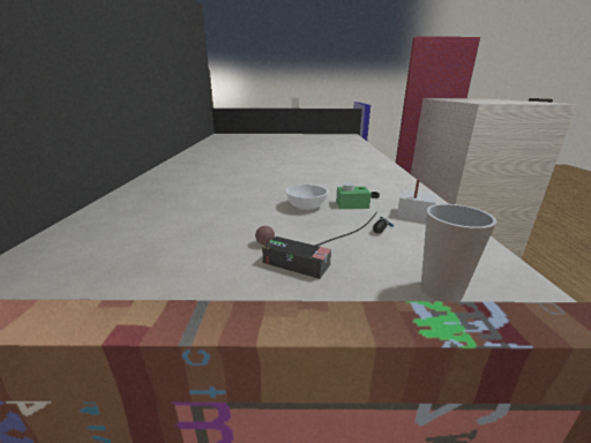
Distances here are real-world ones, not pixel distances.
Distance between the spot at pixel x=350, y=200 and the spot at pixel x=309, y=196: 8.9 cm
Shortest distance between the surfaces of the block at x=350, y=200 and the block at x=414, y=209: 5.6 cm
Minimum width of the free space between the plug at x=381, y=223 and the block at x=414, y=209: 5.1 cm
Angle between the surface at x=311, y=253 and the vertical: 88°
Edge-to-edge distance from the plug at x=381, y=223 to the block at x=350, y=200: 8.0 cm
